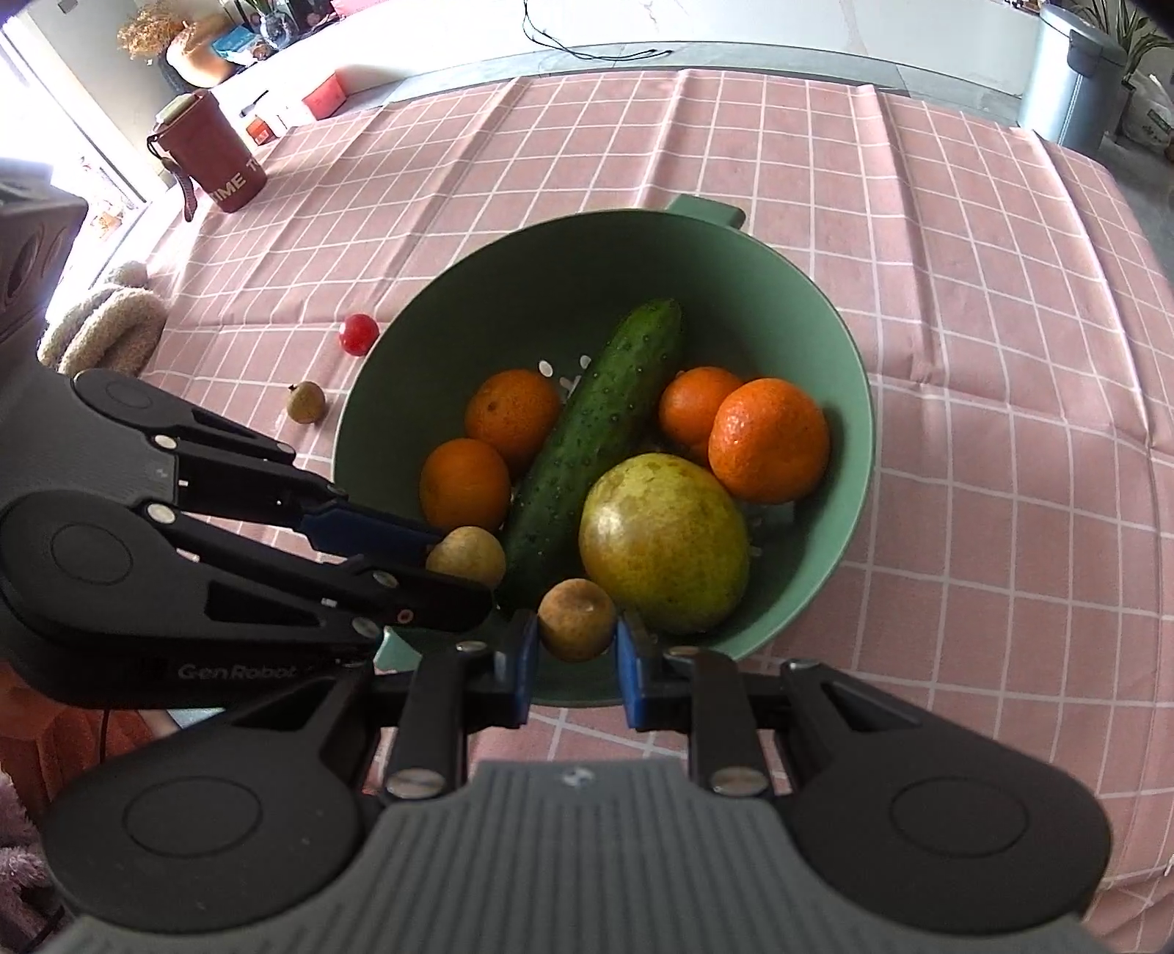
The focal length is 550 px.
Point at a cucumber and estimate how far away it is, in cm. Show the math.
Location: (605, 419)
Opposite edges: (512, 609), (661, 299)
Span in pixels = sqrt((661 - 512)^2 + (609 - 299)^2) = 344 px
Physical span: about 14.5 cm
Depth = focal length * physical span / span in pixels = 550 * 14.5 / 344 = 23.2 cm
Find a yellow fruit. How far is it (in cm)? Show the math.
Location: (577, 614)
Opposite edges: (577, 579), (577, 661)
Span in pixels = 661 - 579 = 82 px
Physical span: about 2.1 cm
Depth = focal length * physical span / span in pixels = 550 * 2.1 / 82 = 14.1 cm
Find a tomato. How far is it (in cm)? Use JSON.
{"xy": [356, 336], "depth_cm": 30.5}
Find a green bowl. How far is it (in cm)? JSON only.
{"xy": [548, 293], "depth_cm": 24.1}
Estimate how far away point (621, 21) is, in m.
1.122
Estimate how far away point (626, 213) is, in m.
0.209
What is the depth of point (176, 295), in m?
0.426
